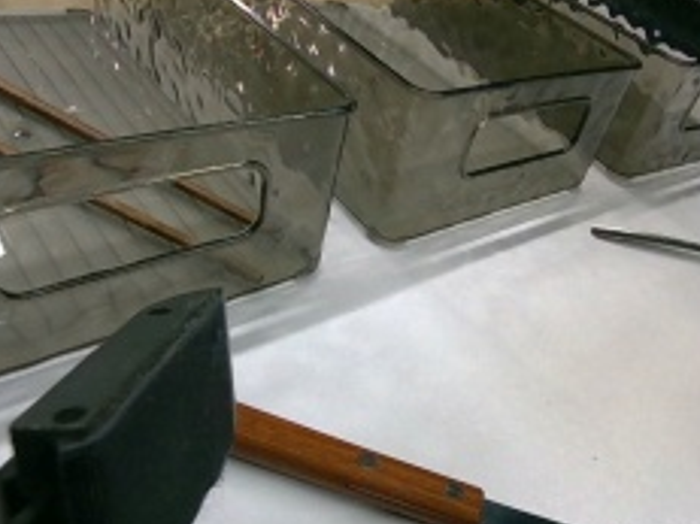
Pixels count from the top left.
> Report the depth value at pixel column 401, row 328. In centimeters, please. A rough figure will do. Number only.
26
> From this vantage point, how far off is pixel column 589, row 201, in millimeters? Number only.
359
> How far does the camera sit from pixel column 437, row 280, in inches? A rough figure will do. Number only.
11
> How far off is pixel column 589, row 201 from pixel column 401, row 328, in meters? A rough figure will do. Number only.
0.16
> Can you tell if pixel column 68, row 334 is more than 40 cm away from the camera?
No
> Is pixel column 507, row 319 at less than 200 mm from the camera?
No
